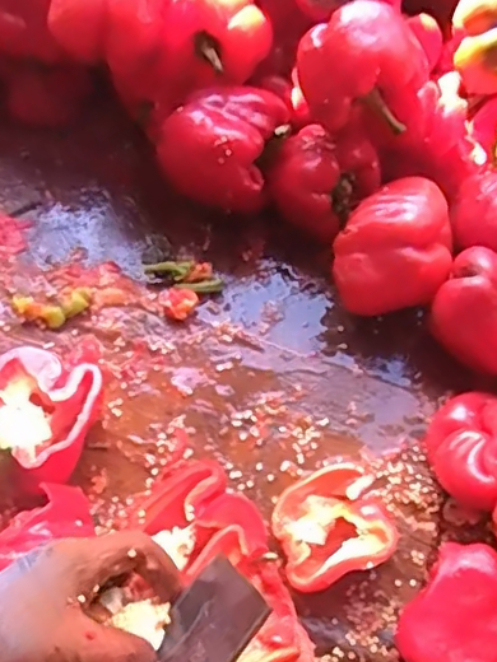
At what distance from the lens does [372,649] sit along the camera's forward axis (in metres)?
0.485

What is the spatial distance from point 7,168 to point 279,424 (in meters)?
0.380

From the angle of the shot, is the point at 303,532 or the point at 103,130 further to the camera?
the point at 103,130

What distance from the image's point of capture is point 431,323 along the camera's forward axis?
571mm

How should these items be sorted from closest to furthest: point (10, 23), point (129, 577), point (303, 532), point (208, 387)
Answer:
point (129, 577), point (303, 532), point (208, 387), point (10, 23)

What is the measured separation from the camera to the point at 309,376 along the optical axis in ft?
1.972

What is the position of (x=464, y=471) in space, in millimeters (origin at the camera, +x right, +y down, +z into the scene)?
(157, 102, 509)

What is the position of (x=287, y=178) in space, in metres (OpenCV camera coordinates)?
(0.034, -0.131, 0.628)

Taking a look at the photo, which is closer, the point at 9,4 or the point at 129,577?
the point at 129,577

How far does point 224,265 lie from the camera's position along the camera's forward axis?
67.0 cm

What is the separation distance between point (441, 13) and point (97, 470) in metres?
0.517

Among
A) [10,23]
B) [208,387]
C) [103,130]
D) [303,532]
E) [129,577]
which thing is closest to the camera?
[129,577]

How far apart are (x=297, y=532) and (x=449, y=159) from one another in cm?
34.3

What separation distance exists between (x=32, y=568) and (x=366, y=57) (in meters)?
0.423

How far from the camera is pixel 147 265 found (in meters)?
0.653

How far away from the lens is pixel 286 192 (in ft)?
2.076

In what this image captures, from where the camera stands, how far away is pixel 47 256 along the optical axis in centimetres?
65.8

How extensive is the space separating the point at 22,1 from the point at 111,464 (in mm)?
418

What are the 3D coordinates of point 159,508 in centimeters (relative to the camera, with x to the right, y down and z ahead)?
(-6.5, 13.0, 51.0)

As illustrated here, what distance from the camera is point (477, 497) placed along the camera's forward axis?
0.495 m

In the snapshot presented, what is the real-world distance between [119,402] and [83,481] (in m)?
0.072

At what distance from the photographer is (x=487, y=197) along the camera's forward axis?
0.595m

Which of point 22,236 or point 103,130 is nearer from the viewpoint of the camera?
point 22,236
